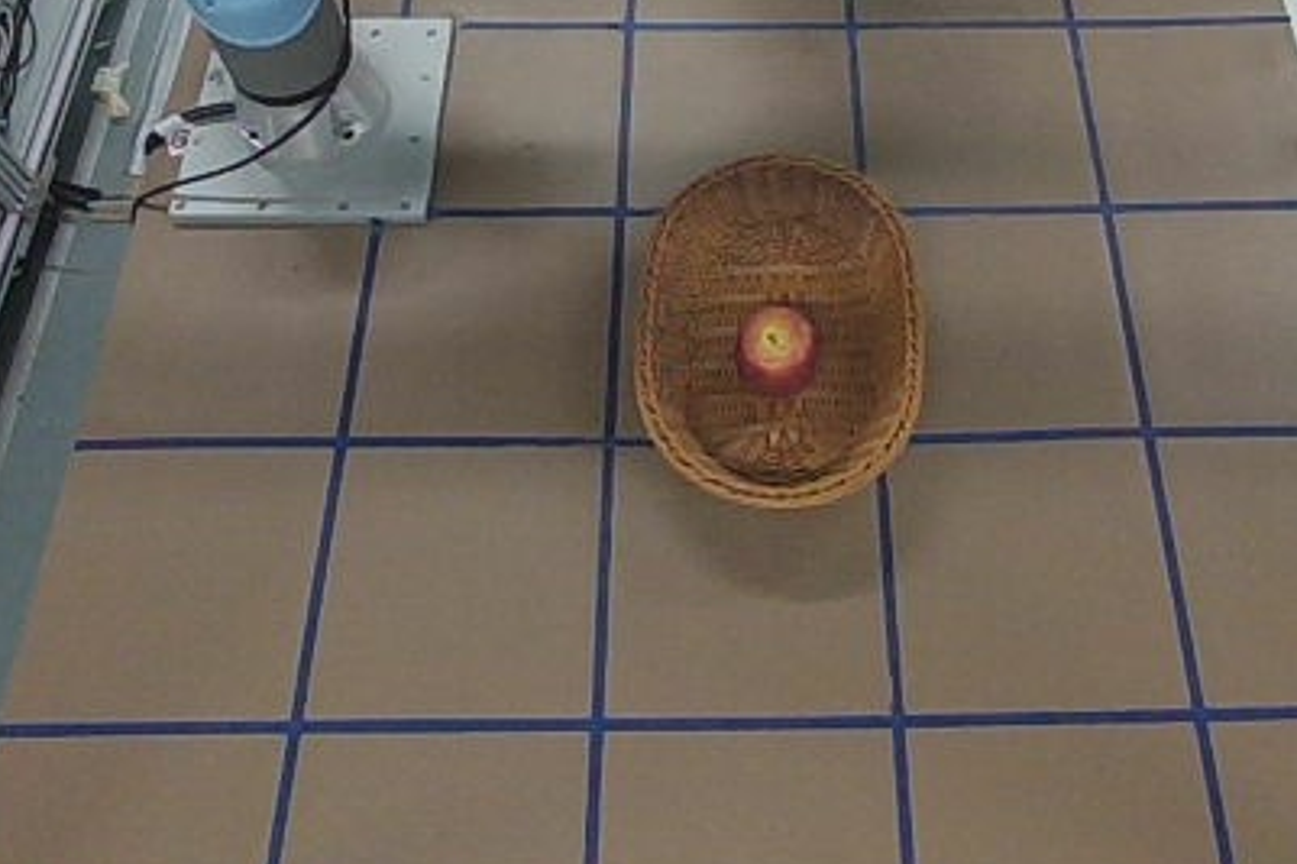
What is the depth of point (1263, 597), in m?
0.991
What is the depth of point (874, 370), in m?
1.070
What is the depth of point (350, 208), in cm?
117.9
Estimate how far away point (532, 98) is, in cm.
125.7
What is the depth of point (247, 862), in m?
0.900
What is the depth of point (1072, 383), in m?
1.087
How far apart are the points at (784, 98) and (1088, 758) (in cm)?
68.4
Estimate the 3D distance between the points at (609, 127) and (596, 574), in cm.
46.4
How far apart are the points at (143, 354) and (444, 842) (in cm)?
52.6
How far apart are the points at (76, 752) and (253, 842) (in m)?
0.165
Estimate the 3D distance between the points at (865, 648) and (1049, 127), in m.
0.567
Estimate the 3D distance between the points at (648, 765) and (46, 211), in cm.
162.2
